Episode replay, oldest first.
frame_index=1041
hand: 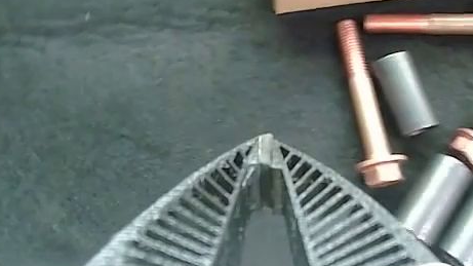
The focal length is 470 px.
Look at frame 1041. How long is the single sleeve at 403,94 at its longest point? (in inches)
1.4in.
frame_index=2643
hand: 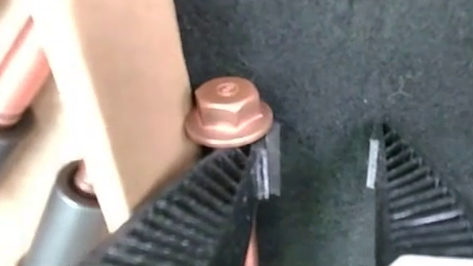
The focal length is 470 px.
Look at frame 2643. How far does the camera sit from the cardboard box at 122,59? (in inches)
4.1in.
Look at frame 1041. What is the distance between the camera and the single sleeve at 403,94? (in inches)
7.9in.
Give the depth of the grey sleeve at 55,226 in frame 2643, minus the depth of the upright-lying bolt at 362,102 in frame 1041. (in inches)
-3.0in.
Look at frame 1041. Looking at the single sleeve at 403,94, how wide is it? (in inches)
0.7in.
